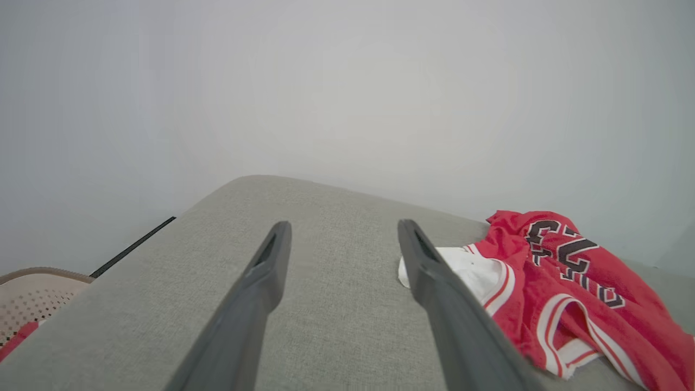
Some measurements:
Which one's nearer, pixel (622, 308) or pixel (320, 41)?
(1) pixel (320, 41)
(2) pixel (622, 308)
2
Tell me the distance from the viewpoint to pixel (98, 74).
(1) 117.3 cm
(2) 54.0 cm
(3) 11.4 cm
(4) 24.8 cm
2
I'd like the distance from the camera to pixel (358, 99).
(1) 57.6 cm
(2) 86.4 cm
1
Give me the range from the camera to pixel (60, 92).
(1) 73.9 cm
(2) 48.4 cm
2
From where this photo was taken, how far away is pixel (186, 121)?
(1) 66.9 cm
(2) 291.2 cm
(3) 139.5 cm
1
